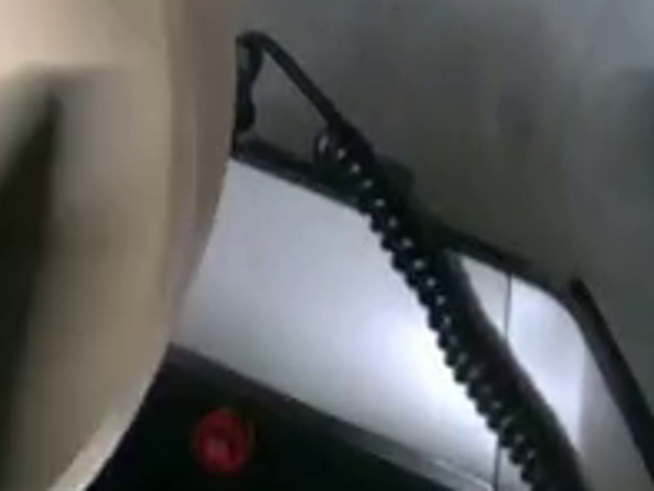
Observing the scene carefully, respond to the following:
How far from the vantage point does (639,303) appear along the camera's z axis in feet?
2.401

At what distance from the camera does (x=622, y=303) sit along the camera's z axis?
73.4 cm

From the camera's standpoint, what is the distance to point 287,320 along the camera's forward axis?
0.502 meters

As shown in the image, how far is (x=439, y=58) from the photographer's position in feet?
2.358

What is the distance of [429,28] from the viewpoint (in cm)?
71.5

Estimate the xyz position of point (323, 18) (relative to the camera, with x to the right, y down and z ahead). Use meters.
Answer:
(-0.004, -0.155, 0.723)

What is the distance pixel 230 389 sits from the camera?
0.518 m

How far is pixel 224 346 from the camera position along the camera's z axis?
1.685 feet

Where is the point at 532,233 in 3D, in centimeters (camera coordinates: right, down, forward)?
(13.5, -1.0, 73.2)

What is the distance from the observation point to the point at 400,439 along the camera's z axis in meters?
0.508

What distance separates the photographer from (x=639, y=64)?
27.70 inches
